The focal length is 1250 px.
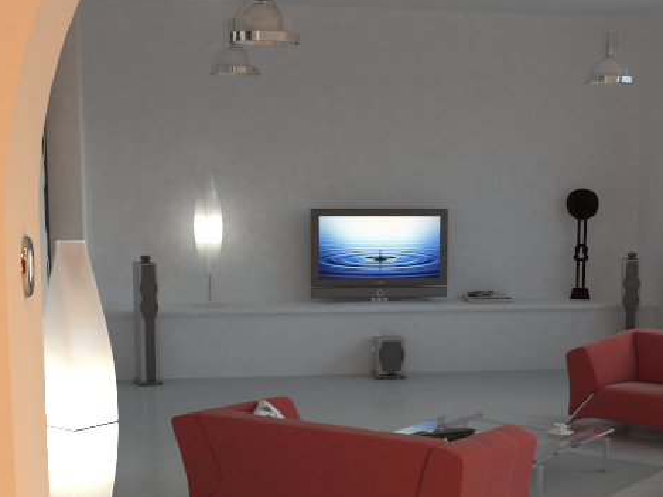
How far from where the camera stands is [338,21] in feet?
40.7

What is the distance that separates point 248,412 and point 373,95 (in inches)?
235

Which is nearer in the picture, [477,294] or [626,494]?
[626,494]

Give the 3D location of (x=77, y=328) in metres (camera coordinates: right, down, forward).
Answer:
(-0.98, 0.31, 4.96)

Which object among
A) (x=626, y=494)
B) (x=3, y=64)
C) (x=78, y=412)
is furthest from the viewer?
(x=626, y=494)

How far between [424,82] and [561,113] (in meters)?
1.45

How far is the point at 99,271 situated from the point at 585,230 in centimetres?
483

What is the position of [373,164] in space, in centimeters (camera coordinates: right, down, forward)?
(43, -83, 1256)

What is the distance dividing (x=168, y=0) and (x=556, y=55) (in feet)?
12.6

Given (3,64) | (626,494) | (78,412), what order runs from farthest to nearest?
(626,494) → (78,412) → (3,64)

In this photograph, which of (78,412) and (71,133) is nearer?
(78,412)

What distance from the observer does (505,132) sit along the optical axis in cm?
1270

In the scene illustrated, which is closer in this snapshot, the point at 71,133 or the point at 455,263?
the point at 71,133

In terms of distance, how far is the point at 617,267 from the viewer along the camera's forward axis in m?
13.0

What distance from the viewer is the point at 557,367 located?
1234cm

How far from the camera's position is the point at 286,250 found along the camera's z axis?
1252cm

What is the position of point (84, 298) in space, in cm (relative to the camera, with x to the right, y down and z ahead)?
(-96, 20, 500)

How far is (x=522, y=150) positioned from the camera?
12.7 metres

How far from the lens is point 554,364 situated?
12.3 meters

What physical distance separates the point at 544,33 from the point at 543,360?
329 centimetres

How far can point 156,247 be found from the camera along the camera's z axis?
12363 millimetres

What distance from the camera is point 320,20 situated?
1239cm

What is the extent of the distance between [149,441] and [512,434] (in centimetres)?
365
